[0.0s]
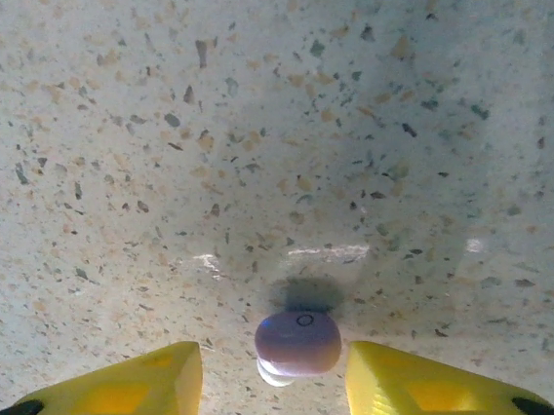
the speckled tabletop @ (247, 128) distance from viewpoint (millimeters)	78
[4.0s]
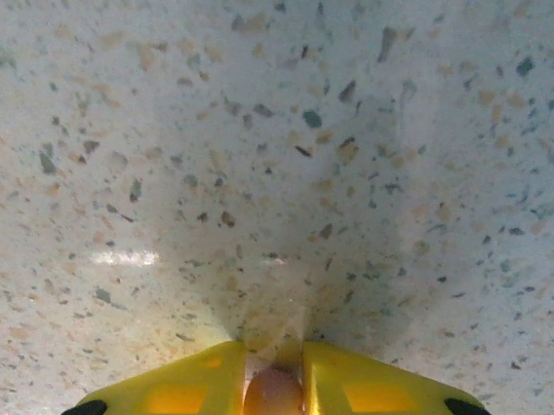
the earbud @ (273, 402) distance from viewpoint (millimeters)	87
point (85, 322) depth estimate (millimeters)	87
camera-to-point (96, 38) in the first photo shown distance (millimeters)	75
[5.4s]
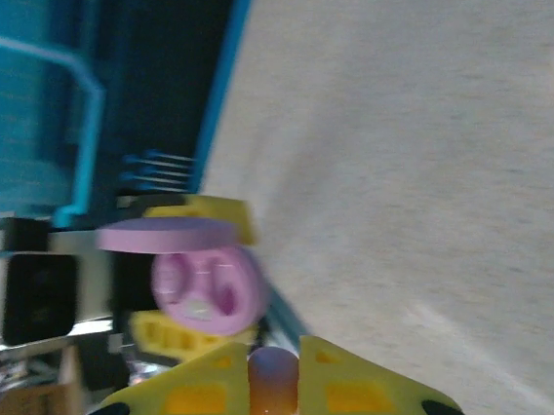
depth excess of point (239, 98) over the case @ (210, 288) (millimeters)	515
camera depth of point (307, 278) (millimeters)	479
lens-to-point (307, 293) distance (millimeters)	476
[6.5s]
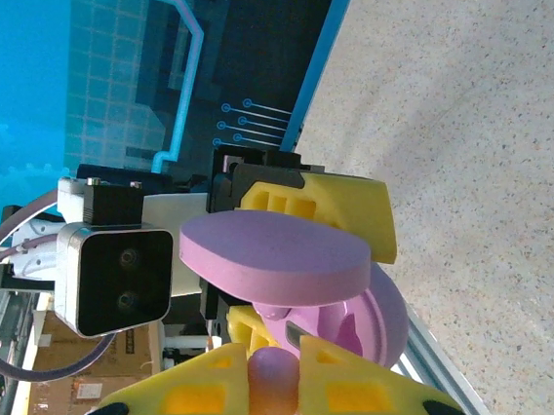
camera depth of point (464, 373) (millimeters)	356
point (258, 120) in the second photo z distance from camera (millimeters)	64
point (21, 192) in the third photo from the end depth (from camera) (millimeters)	70
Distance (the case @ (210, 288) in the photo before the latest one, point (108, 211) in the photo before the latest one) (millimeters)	705
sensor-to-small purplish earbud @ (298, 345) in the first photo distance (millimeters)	87
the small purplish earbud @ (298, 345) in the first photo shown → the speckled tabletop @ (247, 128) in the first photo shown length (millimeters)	50
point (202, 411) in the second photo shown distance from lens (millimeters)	59
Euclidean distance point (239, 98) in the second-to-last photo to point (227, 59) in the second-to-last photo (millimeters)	125
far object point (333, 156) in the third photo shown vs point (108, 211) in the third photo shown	point (108, 211) in the third photo shown
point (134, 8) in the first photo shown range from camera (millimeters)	71
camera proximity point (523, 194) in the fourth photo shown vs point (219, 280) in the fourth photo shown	point (219, 280) in the fourth photo shown
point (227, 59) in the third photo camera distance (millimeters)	743
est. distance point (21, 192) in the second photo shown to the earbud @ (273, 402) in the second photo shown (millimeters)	70
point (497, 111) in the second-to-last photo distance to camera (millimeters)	309
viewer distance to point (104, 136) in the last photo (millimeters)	708
